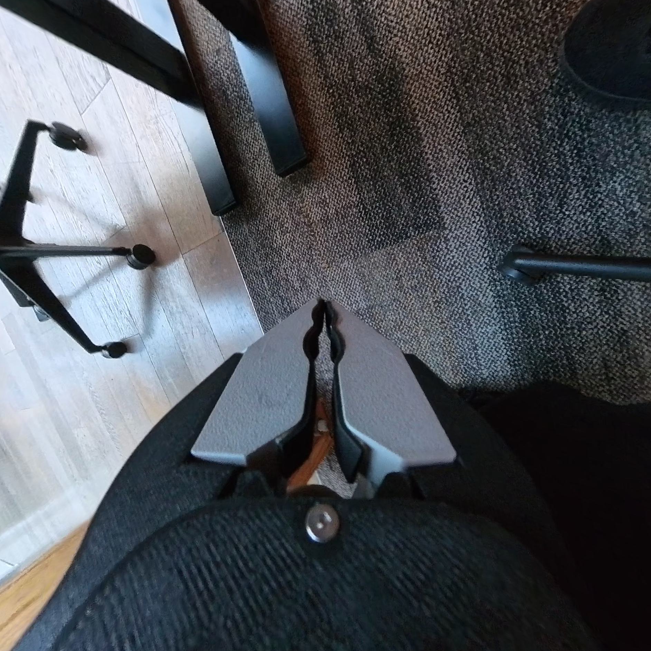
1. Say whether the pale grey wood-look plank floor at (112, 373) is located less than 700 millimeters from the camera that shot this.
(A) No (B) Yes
A
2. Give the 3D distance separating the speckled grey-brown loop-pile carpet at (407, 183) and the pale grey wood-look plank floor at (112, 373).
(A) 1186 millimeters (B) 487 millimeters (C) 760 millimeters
A
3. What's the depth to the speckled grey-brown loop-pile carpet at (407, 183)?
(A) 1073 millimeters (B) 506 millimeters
B
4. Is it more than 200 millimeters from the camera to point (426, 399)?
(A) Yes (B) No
B
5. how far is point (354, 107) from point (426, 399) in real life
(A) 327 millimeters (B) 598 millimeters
B
